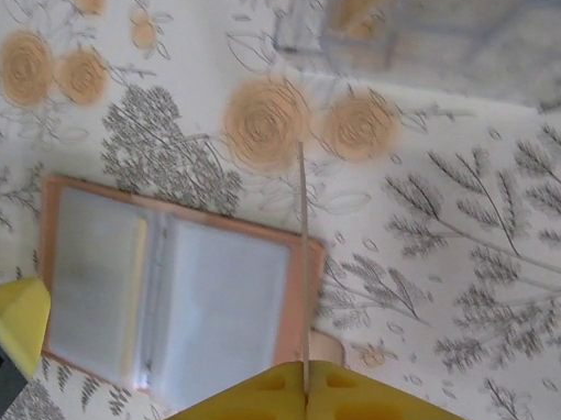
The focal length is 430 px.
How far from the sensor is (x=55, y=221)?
0.24 m

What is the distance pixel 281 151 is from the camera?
190 mm

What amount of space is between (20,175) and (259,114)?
15.2 cm

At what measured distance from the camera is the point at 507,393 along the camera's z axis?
164 millimetres

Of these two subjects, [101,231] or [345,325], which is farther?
[101,231]

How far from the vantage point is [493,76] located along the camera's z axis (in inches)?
6.17

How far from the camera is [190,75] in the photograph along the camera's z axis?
0.20 meters

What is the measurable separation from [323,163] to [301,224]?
0.03m

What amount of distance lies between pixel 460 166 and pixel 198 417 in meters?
0.14

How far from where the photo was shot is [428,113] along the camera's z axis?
166 mm

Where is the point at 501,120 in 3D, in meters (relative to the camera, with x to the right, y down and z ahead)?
(0.083, -0.034, 0.157)

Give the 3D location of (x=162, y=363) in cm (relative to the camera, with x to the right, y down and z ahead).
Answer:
(-6.2, 8.0, 22.5)

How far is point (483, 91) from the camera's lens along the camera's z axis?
158 millimetres

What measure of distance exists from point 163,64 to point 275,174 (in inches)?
3.06

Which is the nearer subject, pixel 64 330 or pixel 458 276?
pixel 458 276

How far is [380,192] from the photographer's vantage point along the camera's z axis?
17.6 cm

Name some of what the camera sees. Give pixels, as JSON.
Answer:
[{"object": "clear stand", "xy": [440, 18]}, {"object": "reddish-brown wallet", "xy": [299, 287]}]
